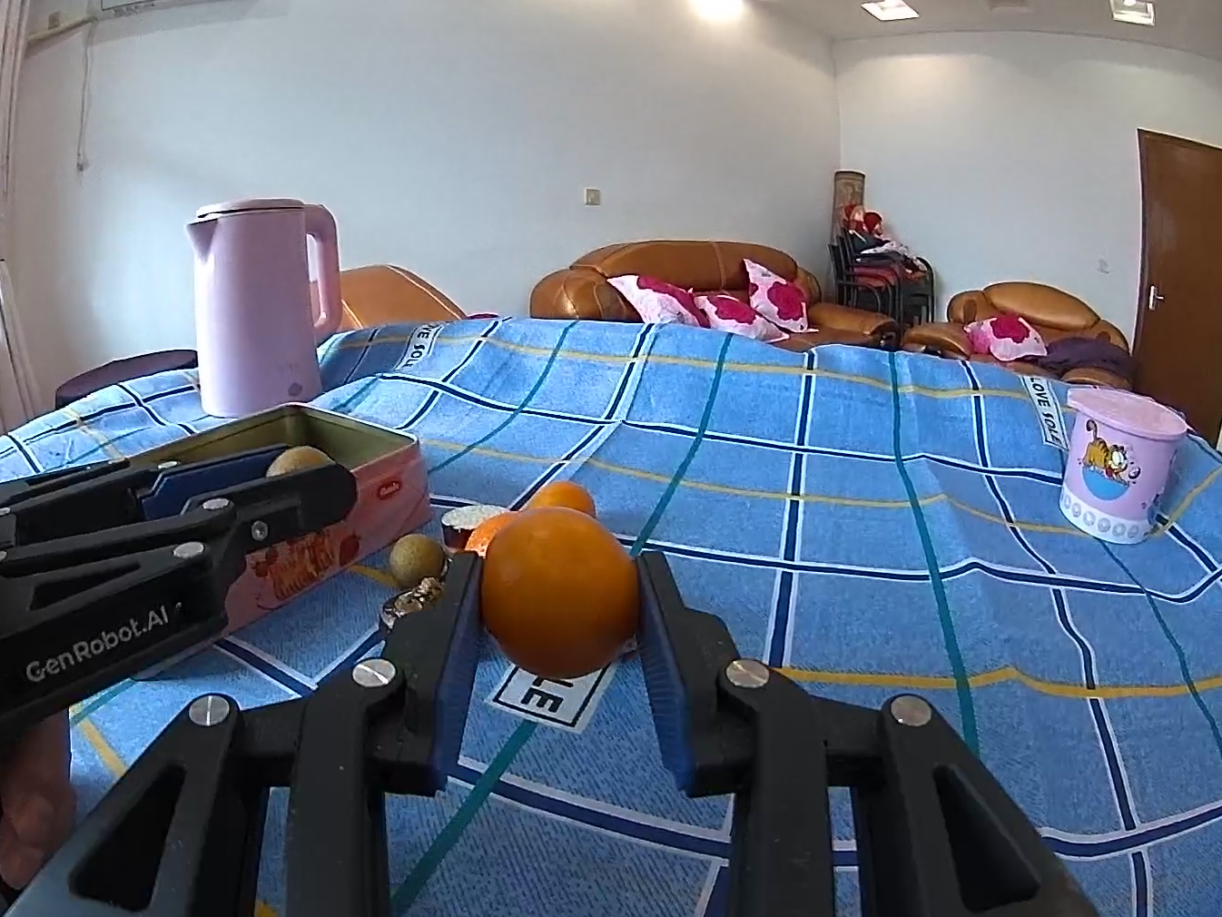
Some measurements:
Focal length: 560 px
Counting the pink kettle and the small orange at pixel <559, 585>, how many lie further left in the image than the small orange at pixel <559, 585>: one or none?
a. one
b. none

a.

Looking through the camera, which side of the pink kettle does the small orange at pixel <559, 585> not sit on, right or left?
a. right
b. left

b.

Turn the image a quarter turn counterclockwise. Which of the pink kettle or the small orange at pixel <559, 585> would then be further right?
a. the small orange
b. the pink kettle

a.

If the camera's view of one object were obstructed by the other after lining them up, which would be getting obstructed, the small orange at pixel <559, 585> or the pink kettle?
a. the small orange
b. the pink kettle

b.

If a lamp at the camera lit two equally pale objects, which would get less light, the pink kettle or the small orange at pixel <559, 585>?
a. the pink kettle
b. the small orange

a.

